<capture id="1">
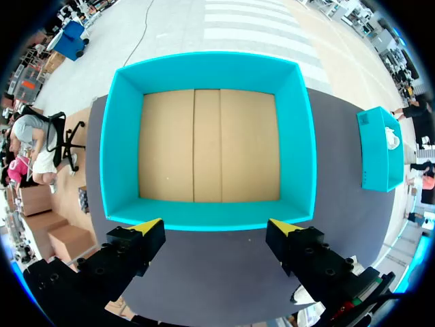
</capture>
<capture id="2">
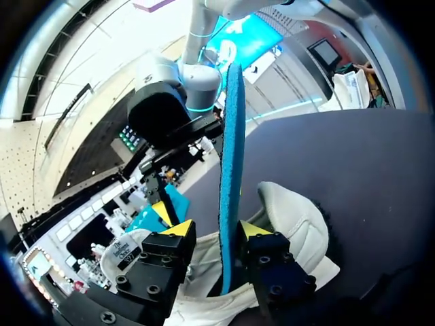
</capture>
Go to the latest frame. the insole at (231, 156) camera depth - 7.5 centimetres.
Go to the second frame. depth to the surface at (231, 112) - 7.2 centimetres.
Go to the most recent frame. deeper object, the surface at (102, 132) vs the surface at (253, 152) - The surface at (102, 132).
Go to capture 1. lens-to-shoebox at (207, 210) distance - 27.3 centimetres.
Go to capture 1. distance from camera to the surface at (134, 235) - 6.6 centimetres.
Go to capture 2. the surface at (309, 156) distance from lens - 27.3 centimetres.
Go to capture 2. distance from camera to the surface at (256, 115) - 495.4 centimetres.
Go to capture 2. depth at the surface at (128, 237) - 11.8 centimetres.
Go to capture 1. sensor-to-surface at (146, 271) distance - 32.5 centimetres.
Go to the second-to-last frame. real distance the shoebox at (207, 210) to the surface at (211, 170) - 9.7 centimetres.
